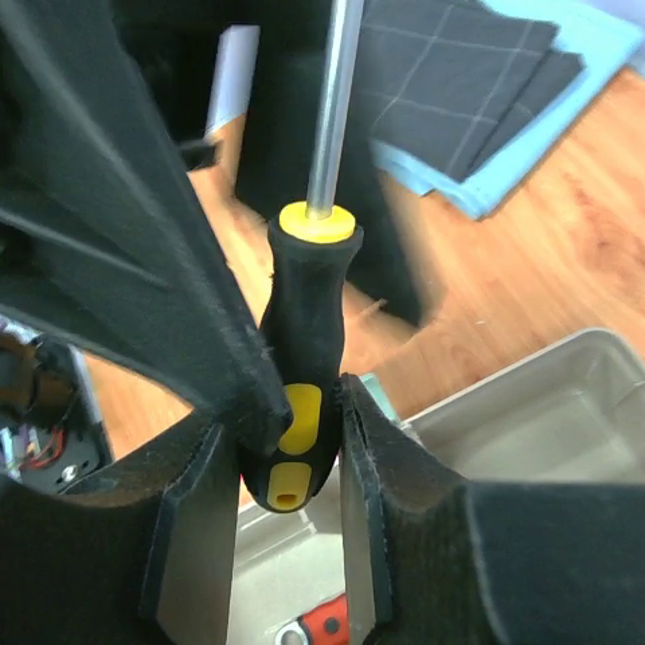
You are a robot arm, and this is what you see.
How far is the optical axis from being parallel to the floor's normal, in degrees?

26

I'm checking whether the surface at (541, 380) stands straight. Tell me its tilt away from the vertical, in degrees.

7

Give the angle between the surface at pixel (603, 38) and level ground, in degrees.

8

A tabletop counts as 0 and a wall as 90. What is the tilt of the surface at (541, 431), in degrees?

0

